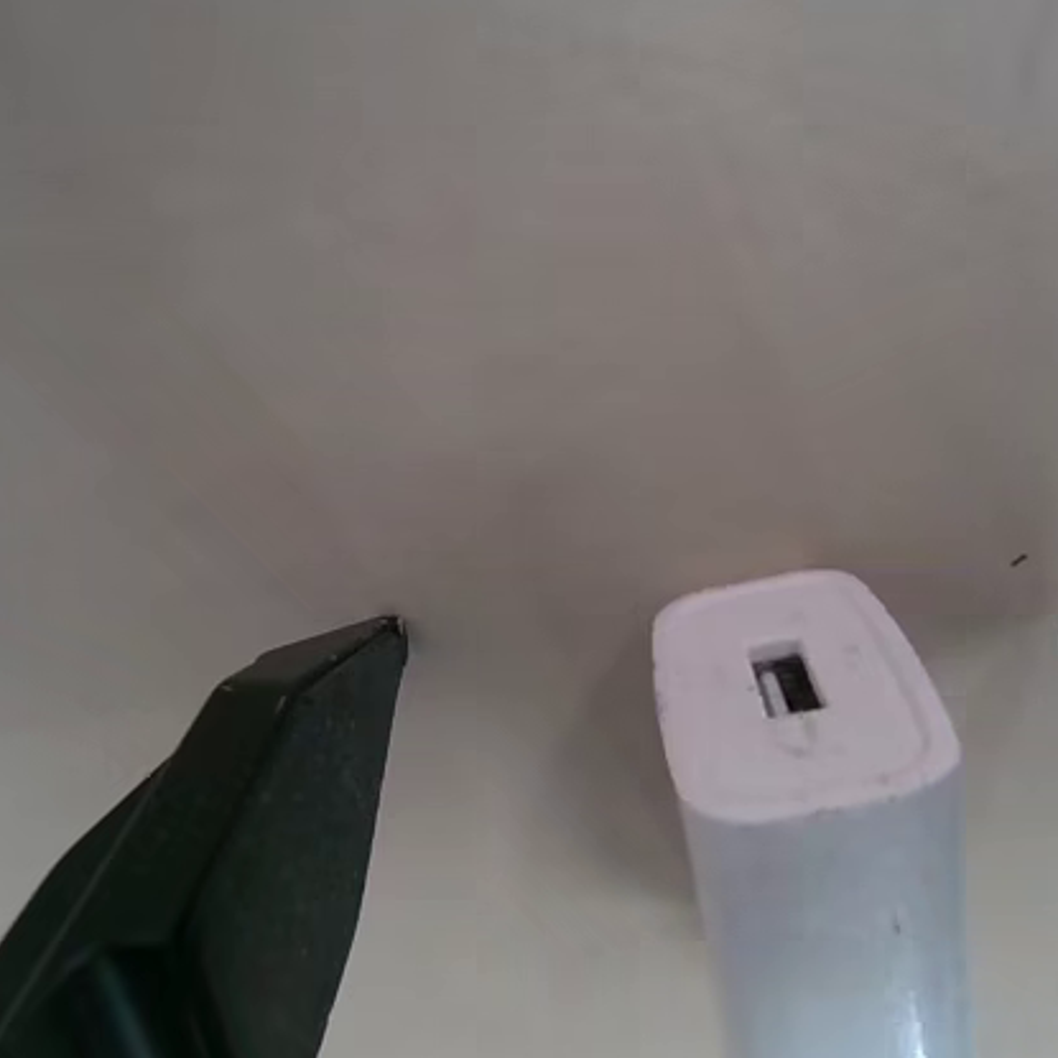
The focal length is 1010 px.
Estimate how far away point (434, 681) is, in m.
0.10
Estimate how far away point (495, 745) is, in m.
0.11
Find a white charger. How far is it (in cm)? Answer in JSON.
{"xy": [804, 781], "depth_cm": 8.1}
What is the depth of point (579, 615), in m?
0.10
